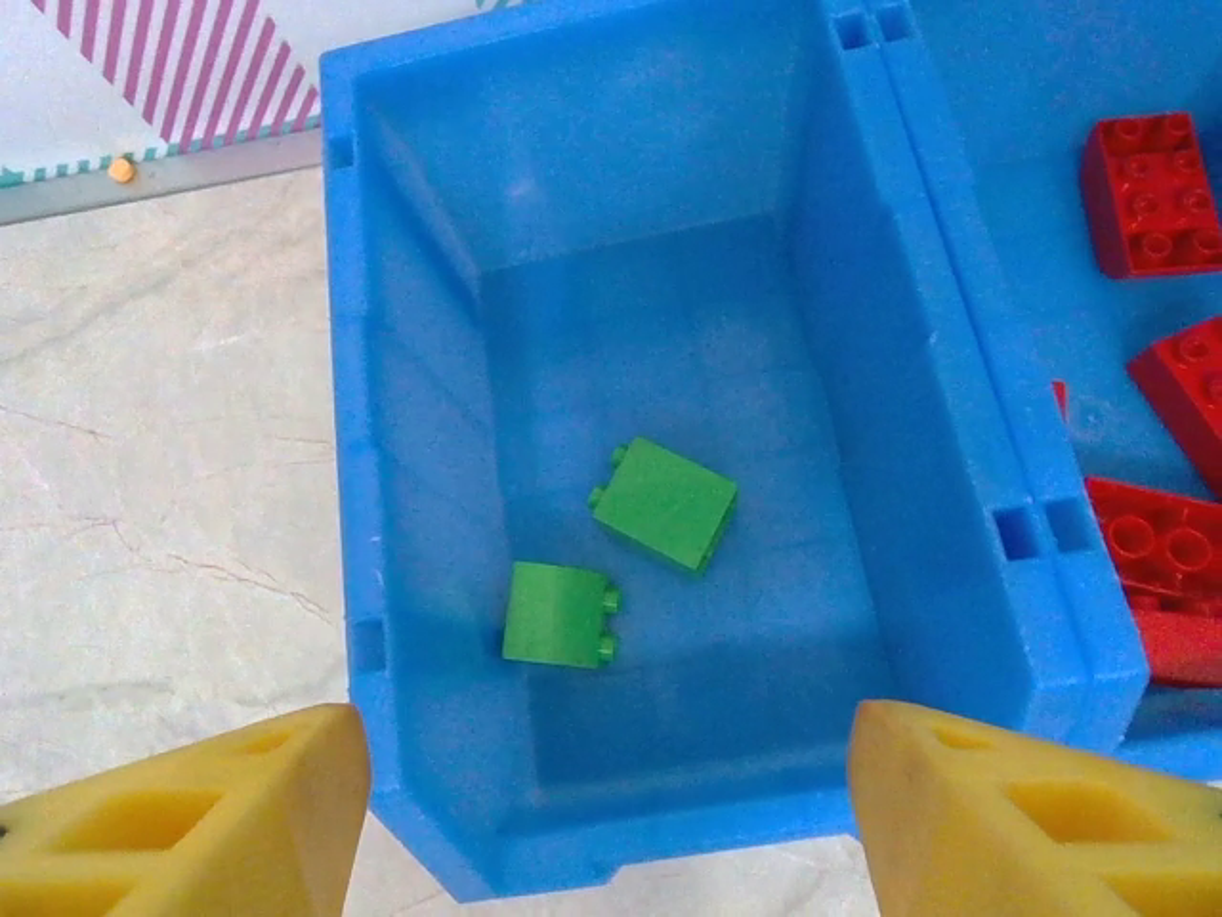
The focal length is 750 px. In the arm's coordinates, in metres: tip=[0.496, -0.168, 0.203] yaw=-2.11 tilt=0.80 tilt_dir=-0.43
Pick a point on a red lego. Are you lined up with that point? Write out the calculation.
Red lego: pixel (1148, 195)
Going straight down, the gripper lands at: (659, 730)
Gap right in the image ≈ 0.180 m
Gap up in the image ≈ 0.175 m
Image right, in the arm's axes = (cos(yaw), sin(yaw)) = (cos(-2.11), sin(-2.11)) = (-0.513, -0.858)
Image up, in the arm's axes = (-sin(yaw), cos(yaw)) = (0.858, -0.513)
Move = gap right · image right + gap up · image up = 0.180 · (-0.513, -0.858) + 0.175 · (0.858, -0.513) = (0.058, -0.244) m
New position = tip + move = (0.496, -0.168) + (0.058, -0.244) = (0.554, -0.412) m
Length of the move = √(0.058² + (-0.244)²) = 0.251 m
Lined up (within 0.02 m)? 0.251 ≥ 0.02, so no
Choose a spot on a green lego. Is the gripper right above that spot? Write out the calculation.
Green lego: pixel (663, 501)
Going straight down, the gripper lands at: (659, 730)
Gap right in the image ≈ 0.005 m
Gap up in the image ≈ 0.071 m
Image right, in the arm's axes = (cos(yaw), sin(yaw)) = (cos(-2.11), sin(-2.11)) = (-0.513, -0.858)
Image up, in the arm's axes = (-sin(yaw), cos(yaw)) = (0.858, -0.513)
Move = gap right · image right + gap up · image up = 0.005 · (-0.513, -0.858) + 0.071 · (0.858, -0.513) = (0.058, -0.041) m
New position = tip + move = (0.496, -0.168) + (0.058, -0.041) = (0.554, -0.209) m
Length of the move = √(0.058² + (-0.041)²) = 0.071 m
Lined up (within 0.02 m)? 0.071 ≥ 0.02, so no
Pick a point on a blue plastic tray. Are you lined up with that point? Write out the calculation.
Blue plastic tray: pixel (621, 220)
Going straight down, the gripper lands at: (659, 730)
Gap right in the image ≈ -0.007 m
Gap up in the image ≈ 0.186 m
Image right, in the arm's axes = (cos(yaw), sin(yaw)) = (cos(-2.11), sin(-2.11)) = (-0.513, -0.858)
Image up, in the arm's axes = (-sin(yaw), cos(yaw)) = (0.858, -0.513)
Move = gap right · image right + gap up · image up = -0.007 · (-0.513, -0.858) + 0.186 · (0.858, -0.513) = (0.163, -0.089) m
New position = tip + move = (0.496, -0.168) + (0.163, -0.089) = (0.659, -0.257) m
Length of the move = √(0.163² + (-0.089)²) = 0.186 m
Lined up (within 0.02 m)? 0.186 ≥ 0.02, so no
